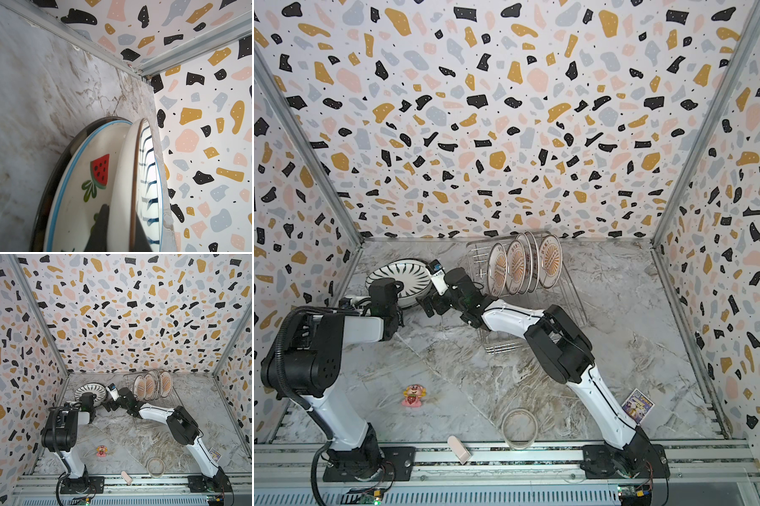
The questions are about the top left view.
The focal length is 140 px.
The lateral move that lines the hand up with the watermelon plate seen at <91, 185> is 2.2 cm left.
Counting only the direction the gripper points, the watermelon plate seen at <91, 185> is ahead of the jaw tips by 3.7 cm.
